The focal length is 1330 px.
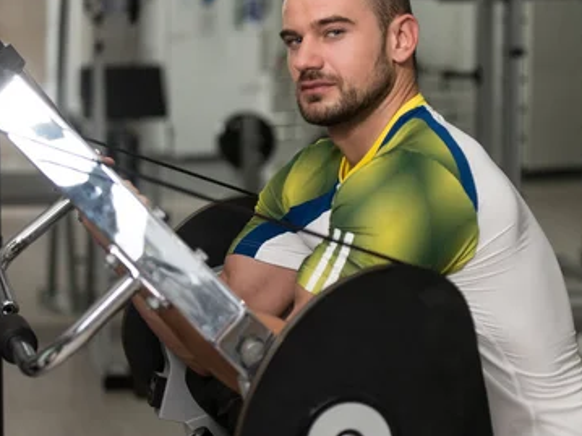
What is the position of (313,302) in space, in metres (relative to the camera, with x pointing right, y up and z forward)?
(0.02, -0.08, 1.21)

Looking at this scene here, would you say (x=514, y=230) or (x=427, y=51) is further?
(x=427, y=51)

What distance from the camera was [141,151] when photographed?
5147mm

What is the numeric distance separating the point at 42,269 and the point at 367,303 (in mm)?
4634

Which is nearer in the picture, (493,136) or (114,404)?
(114,404)

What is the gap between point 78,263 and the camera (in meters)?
5.30

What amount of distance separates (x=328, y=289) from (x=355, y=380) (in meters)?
0.09

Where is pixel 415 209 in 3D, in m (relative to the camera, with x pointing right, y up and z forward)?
(0.13, 0.01, 1.34)

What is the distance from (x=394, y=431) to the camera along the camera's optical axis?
1252 millimetres

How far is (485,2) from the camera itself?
14.8ft

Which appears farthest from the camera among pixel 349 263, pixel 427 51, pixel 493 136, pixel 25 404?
pixel 427 51

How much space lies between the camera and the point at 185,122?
512 centimetres

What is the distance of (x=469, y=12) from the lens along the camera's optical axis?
18.3 feet

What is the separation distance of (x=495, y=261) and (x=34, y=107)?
0.52 metres

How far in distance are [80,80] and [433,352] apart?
13.3ft

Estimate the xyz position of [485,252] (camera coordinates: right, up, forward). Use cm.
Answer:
(21, -4, 144)

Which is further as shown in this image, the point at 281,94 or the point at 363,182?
the point at 281,94

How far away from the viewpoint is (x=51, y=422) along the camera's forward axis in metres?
3.61

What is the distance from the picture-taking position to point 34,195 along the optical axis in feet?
17.3

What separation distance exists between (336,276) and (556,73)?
7.24 m

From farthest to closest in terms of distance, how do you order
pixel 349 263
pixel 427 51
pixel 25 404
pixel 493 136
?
pixel 427 51 > pixel 493 136 > pixel 25 404 > pixel 349 263

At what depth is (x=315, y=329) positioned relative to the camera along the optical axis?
1213 millimetres

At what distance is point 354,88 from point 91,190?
13.8 inches
